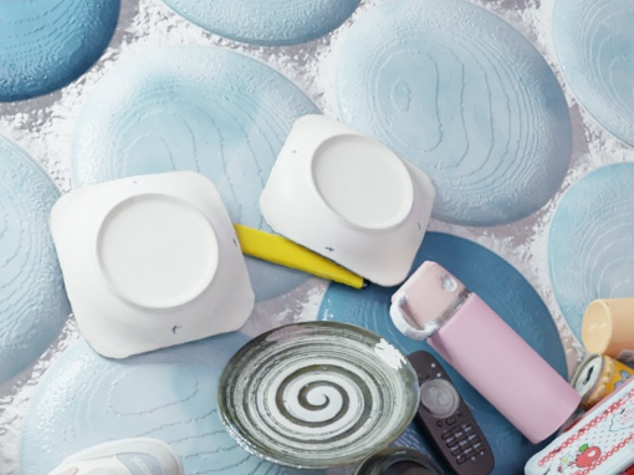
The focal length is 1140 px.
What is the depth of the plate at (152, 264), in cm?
101.2
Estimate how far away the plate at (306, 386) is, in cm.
100.5
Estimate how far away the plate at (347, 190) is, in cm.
110.3
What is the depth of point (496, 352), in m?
1.048
